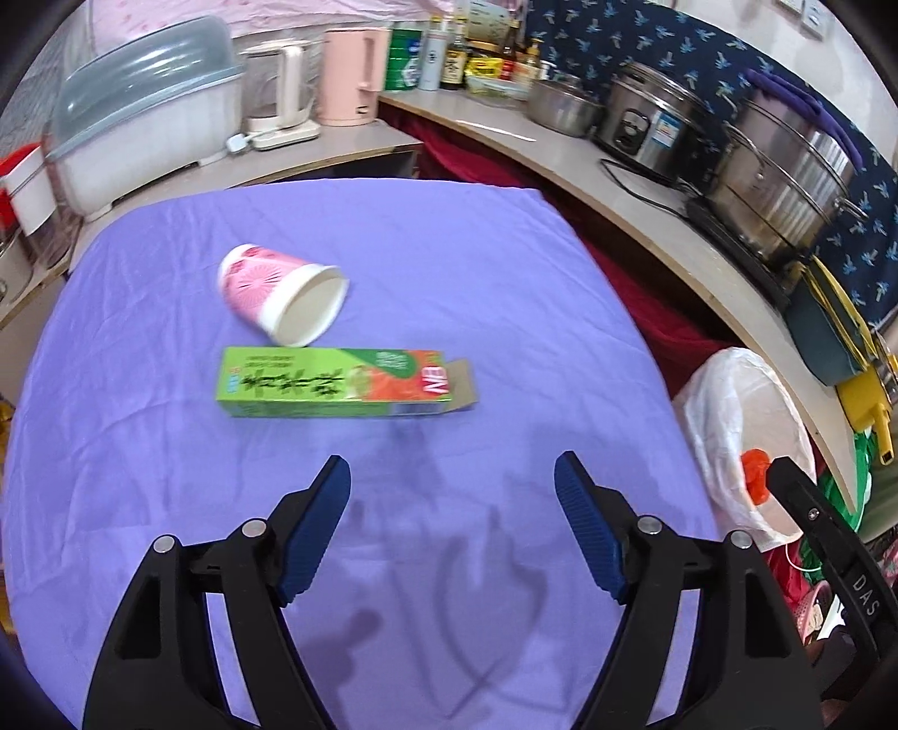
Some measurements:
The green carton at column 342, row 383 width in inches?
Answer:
~1.7 inches
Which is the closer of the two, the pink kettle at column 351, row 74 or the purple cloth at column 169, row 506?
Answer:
the purple cloth
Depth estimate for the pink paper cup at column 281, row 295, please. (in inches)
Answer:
~7.8 inches
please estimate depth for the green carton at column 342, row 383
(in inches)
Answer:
~7.8 inches
